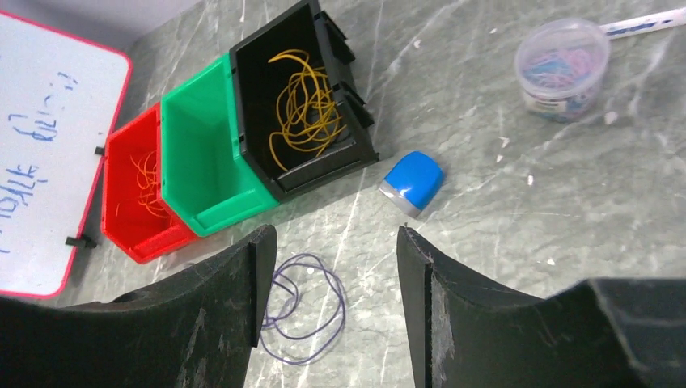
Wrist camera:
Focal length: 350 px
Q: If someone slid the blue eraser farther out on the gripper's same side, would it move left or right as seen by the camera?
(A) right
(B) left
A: (A)
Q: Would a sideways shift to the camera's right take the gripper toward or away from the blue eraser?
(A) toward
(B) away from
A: (A)
